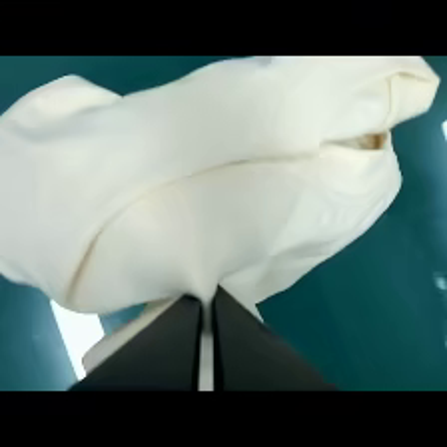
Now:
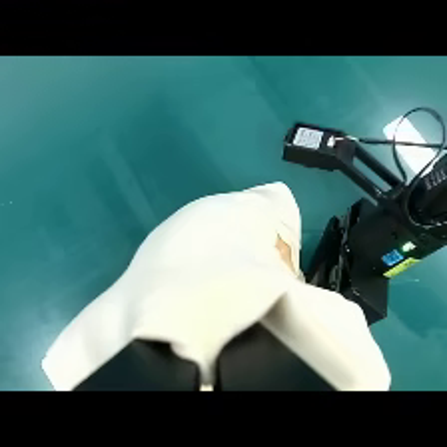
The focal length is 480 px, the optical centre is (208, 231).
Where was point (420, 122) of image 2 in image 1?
out of view
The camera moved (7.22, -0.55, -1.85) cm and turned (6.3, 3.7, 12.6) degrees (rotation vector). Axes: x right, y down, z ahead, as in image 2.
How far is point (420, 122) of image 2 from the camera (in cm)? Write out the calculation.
Same point in image 1: out of view, so can't triangulate
Estimated depth ≈ 63.0 cm
